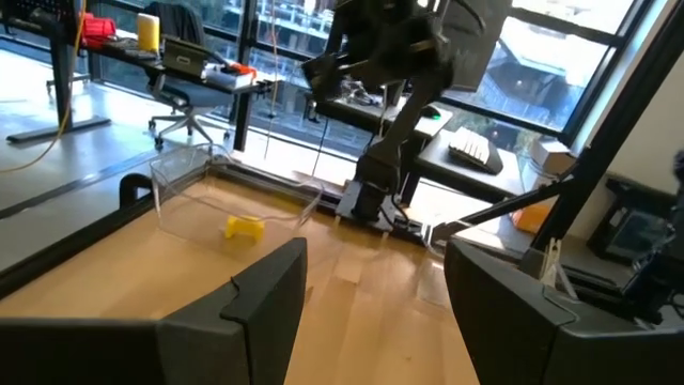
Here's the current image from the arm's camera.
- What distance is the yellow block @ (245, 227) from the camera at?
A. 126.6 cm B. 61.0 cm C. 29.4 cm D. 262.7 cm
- B
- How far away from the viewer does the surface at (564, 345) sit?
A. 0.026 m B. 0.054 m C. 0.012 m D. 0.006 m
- B
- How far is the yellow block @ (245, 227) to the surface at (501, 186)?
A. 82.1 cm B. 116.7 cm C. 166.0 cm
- A
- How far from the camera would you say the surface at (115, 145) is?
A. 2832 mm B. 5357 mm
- A
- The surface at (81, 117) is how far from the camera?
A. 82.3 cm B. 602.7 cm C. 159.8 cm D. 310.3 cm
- D
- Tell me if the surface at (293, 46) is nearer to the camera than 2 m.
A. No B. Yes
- A
